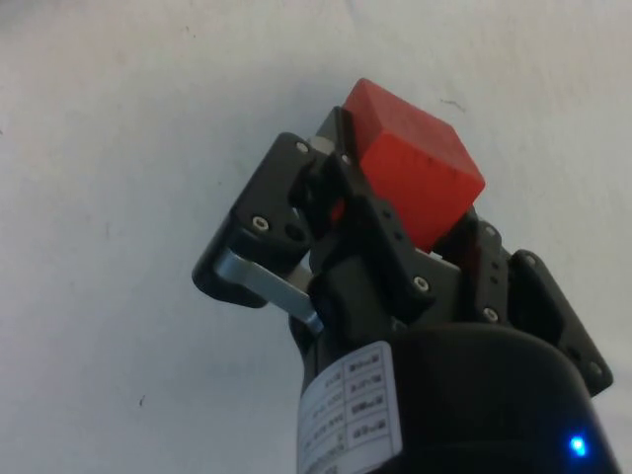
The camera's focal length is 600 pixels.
Depth reading at pixel <585, 45>?
(A) 628 mm (B) 2253 mm (C) 1189 mm (D) 331 mm
(D) 331 mm
Give me the range from the camera to pixel <518, 68>.
(A) 116 mm (B) 338 mm (C) 198 mm
(B) 338 mm
Who is nearer to the camera, pixel <272, 136> or pixel <192, 321>?
(A) pixel <272, 136> (B) pixel <192, 321>
(A) pixel <272, 136>
Tell me how far into the scene pixel <79, 118> sits, measured from the camera.
(A) 153 mm (B) 509 mm (C) 340 mm (D) 228 mm
(C) 340 mm
Can you tell how far pixel <242, 25> is from the camera?
(A) 446 mm (B) 314 mm
(B) 314 mm
Work out how far pixel <195, 428> is from the camera's viewpoint.
(A) 1132 mm (B) 110 mm (C) 239 mm (D) 520 mm
(D) 520 mm
Please estimate how far pixel <192, 321> lies from pixel <195, 428>.
(A) 62 mm (B) 128 mm
(B) 128 mm
Could you work out the distance between pixel <518, 68> and pixel <272, 136>?
(A) 83 mm (B) 252 mm (C) 47 mm (D) 144 mm
(D) 144 mm
